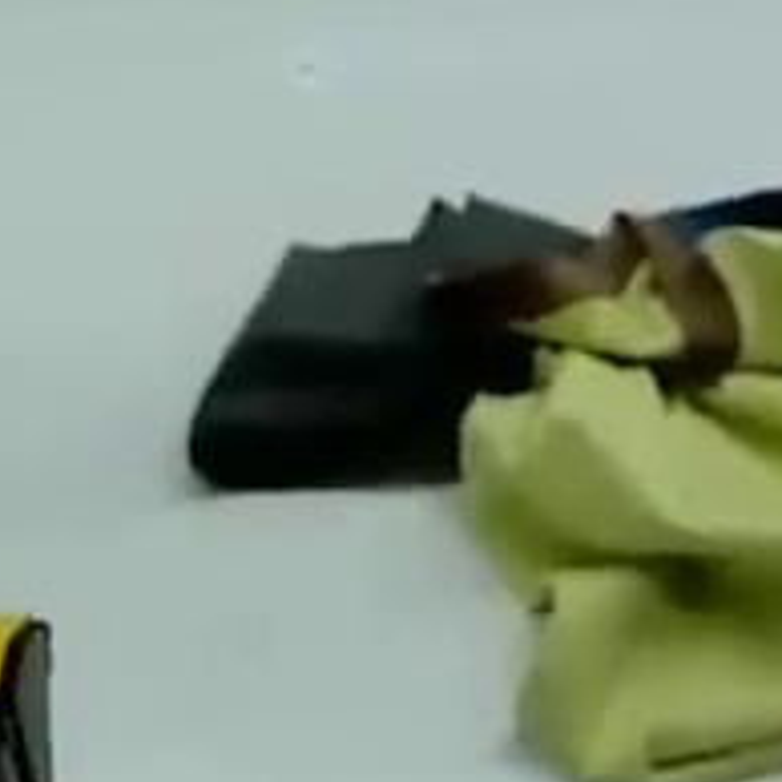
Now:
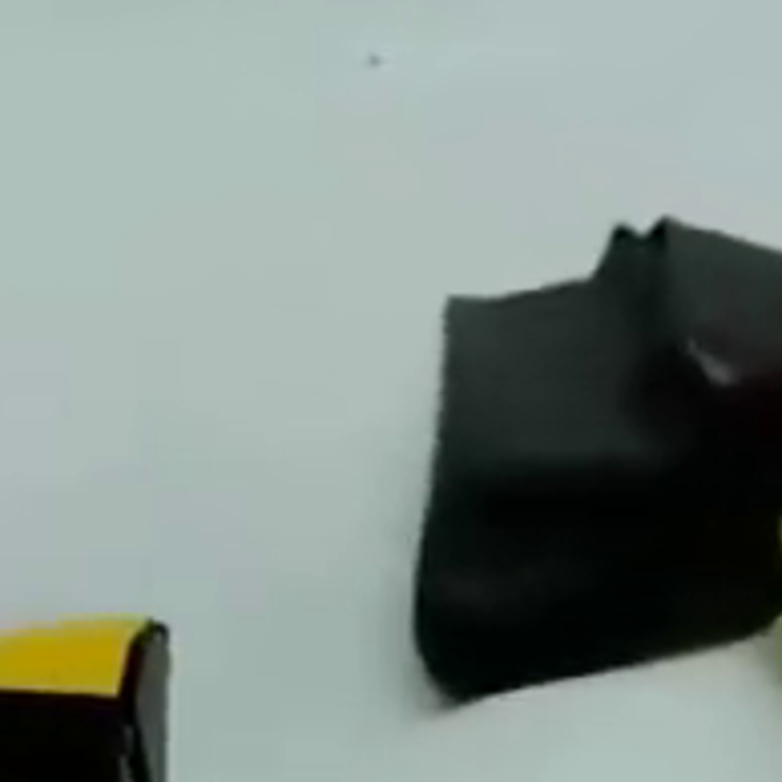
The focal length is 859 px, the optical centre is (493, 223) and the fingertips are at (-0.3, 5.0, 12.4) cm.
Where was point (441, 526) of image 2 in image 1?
[226, 372]
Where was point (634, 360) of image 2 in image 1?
[406, 285]
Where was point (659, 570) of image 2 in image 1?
[394, 427]
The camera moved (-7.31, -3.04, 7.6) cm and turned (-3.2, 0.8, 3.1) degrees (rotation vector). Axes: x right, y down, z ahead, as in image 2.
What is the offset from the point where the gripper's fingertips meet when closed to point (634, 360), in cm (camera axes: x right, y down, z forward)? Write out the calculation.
Same point in image 1: (406, 285)
Lens distortion: small
Without the rotation = (406, 285) rotated by (3.2, -0.8, -3.1) degrees = (396, 242)
Shift in x = 396 - 634 = -238 px
Pixels from centre = 396 - 493 = -97 px
Depth = (focal length · move right - pixels from centre · move ahead) / shift = (859 · (-7.31) - (-97) · 7.6) / (-238) = (-6279.29 - (-737.2)) / (-238) = -5542.09 / (-238) = 23.3 cm
Right of the camera = (x - centre x) · depth / focal length = (634 - 493) · 23.3 / 859 = 3.8 cm
Down from the camera = (y - centre y) · depth / focal length = (360 - 223) · 23.3 / 859 = 3.7 cm
From the fingertips = (right, down, depth) - fingertips = (3.8, 3.7, 23.3) - (-0.3, 5.0, 12.4) = (4.1, -1.3, 10.9) cm
Would closing now pinch that exact spot? no
